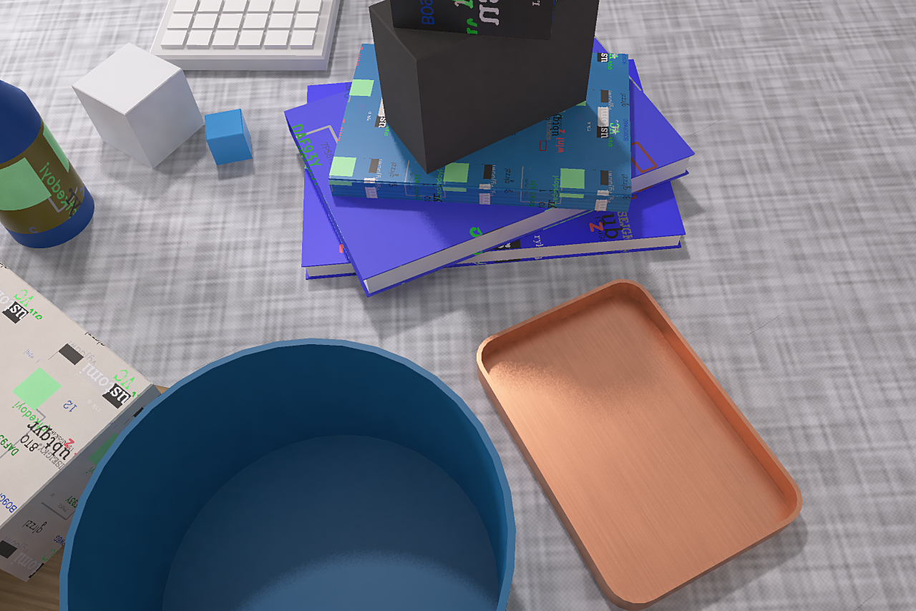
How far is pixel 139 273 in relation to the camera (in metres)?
0.486

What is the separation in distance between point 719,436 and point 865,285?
0.457 feet

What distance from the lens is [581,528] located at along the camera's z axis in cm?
38.9

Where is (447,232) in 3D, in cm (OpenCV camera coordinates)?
(-0.6, -4.2, 45.4)

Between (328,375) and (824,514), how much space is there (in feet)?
0.828

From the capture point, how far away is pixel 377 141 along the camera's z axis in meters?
0.475

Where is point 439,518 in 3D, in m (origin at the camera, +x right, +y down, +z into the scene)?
(-0.009, 0.105, 0.392)

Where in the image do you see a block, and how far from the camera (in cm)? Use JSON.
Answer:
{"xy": [227, 137], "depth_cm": 51.4}

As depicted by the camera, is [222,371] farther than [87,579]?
Yes

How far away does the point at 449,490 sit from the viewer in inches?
15.73

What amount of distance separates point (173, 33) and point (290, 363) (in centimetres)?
34.8

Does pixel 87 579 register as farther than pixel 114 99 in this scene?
No

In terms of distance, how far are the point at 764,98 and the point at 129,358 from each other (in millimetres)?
446

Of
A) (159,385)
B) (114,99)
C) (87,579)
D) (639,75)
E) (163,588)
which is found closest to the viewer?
(87,579)

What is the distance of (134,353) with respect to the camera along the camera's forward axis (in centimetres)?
45.5

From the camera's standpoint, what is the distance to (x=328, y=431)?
414 mm

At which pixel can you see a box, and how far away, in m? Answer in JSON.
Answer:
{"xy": [478, 81], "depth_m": 0.424}

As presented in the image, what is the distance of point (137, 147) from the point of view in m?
0.518

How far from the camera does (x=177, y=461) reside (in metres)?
0.361
